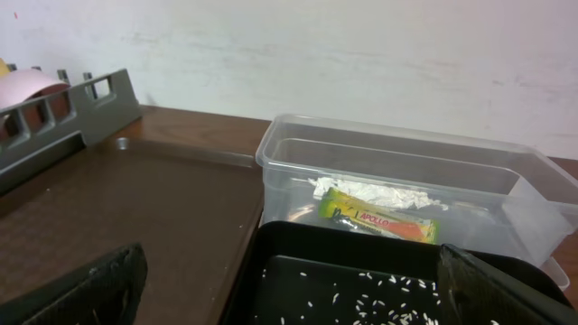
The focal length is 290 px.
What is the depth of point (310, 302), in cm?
26.7
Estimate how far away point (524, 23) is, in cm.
45.9
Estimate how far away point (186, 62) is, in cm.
59.3
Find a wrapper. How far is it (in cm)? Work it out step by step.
Location: (384, 217)
Edges: (320, 200), (437, 232)
Apparent span = sqrt((437 - 320)^2 + (232 - 200)^2) = 121 px
True span: about 12.9 cm
Distance from the camera = focal length * true span / apparent span = 290 * 12.9 / 121 = 30.9 cm
